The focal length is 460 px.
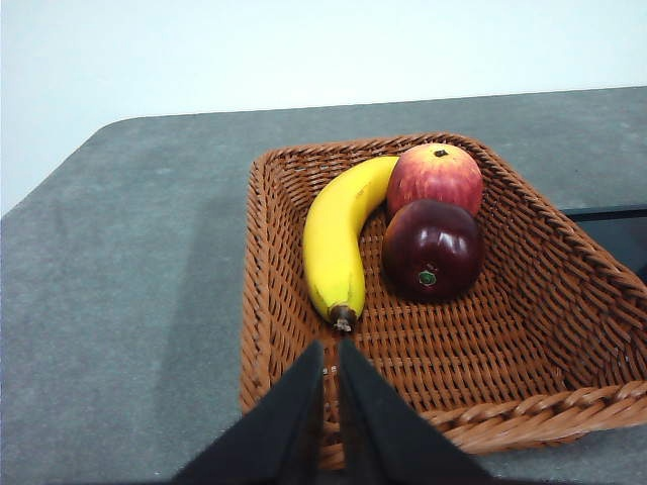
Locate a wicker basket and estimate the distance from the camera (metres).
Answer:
(526, 405), 0.172 metres

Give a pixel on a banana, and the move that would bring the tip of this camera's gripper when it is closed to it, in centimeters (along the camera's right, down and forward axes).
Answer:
[339,237], offset (0.4, -3.3, 17.2)

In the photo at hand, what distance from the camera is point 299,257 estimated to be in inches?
12.78

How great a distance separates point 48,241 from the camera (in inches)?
15.71

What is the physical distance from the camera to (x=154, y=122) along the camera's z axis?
0.671 metres

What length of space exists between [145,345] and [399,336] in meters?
0.158

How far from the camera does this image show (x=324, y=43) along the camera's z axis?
652mm

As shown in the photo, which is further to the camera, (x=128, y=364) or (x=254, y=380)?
(x=128, y=364)

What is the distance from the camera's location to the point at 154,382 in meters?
0.263

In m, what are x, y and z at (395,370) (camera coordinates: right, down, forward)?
(0.035, 0.070, 0.252)

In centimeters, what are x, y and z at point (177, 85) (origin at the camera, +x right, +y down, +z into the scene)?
(-22.3, -22.9, 66.9)

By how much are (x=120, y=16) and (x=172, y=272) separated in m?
0.444

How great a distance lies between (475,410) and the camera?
171 millimetres

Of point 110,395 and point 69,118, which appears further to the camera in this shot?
point 69,118

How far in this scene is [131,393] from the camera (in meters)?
0.257

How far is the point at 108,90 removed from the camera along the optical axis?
663mm

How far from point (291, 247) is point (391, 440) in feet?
0.806

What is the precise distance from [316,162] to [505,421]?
274 millimetres

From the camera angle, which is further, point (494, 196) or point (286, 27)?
point (286, 27)
